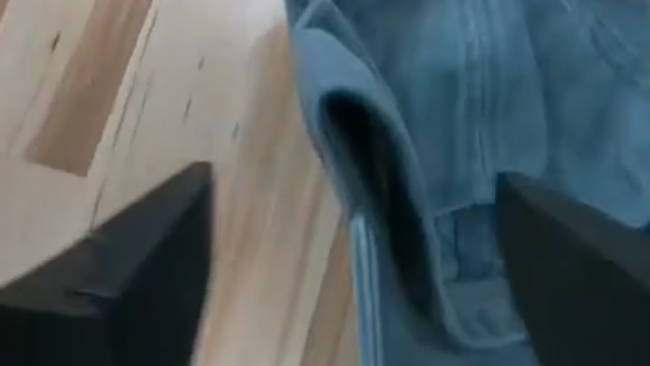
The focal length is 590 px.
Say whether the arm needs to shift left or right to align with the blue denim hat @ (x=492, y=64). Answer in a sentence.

The blue denim hat @ (x=492, y=64) lies to the gripper's right.

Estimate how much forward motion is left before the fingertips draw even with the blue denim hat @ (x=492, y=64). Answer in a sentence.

Ignoring sideways offset, the blue denim hat @ (x=492, y=64) is ahead of the fingertips along the gripper's pointing direction by 0.120 m.

